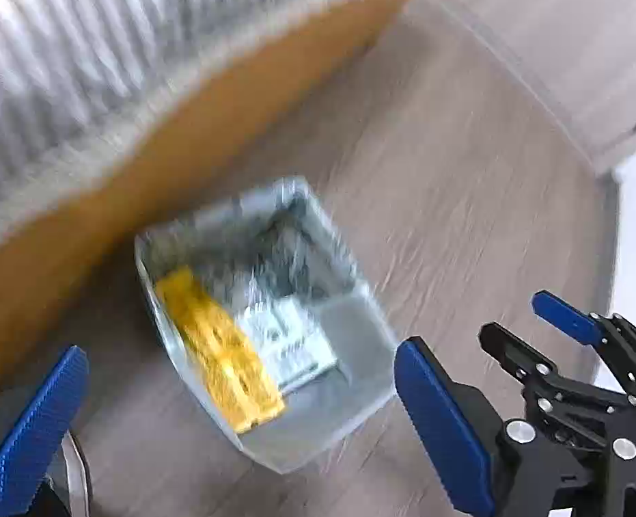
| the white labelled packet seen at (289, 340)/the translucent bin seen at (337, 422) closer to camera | translucent bin |
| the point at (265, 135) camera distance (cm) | 68.9 |
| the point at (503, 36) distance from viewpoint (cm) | 108.4 |
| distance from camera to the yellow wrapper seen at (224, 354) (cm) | 50.7 |
